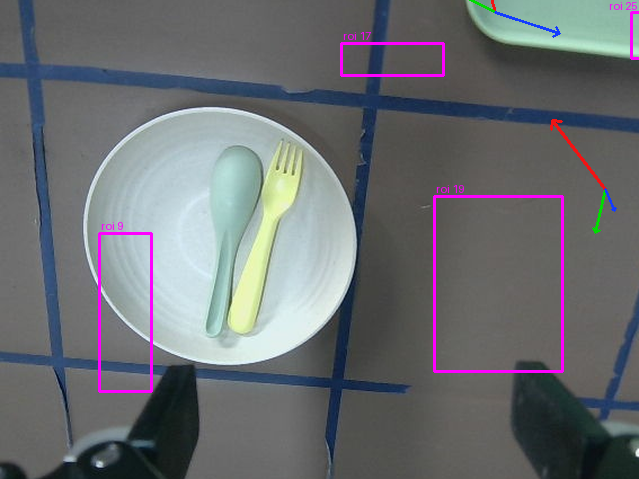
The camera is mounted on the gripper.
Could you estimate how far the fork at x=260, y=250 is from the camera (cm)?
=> roughly 40 cm
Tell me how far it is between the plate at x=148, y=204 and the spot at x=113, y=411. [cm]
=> roughly 20 cm
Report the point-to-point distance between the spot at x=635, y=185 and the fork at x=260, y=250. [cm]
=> roughly 29 cm
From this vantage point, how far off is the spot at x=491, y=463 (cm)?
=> roughly 48 cm
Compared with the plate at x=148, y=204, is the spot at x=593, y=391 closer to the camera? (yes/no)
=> no
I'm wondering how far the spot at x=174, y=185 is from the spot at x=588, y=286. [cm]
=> roughly 34 cm
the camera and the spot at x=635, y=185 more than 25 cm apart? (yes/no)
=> yes
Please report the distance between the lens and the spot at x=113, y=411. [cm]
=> roughly 46 cm
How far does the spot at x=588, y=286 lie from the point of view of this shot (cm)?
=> roughly 43 cm
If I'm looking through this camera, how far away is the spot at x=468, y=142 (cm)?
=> roughly 39 cm
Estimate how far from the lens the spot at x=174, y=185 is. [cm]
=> roughly 39 cm
